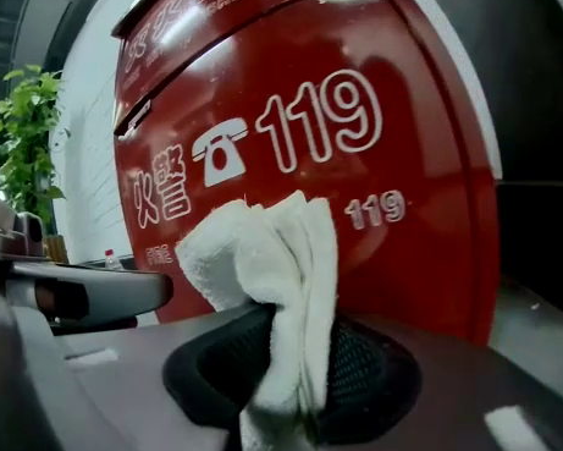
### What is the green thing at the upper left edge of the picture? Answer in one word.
Plant

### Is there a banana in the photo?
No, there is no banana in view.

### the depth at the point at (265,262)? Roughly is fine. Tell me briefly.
0.10 m or so.

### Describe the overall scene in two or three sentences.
A white towel is draped over a black, mesh-textured object on a grey surface. Behind it stands a large red fire equipment box with white lettering and a telephone symbol. Part of a gripper shows at the left, with a green plant and a white brick wall further back.

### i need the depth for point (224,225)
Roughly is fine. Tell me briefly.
Its depth is about 0.11 m.

